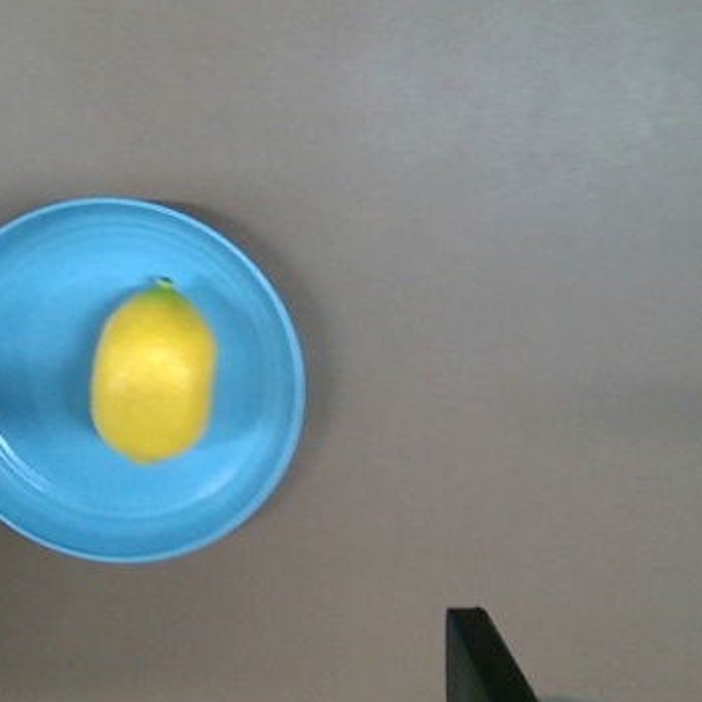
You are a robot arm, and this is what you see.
If the gripper slid straight sideways into the lemon, which side of the lemon, as the camera sees it, would not take the hit, right or left?
=> left
Compared with panning right, does panning the camera left carry more or less chance of the lemon blocking the middle of the view?
=> more
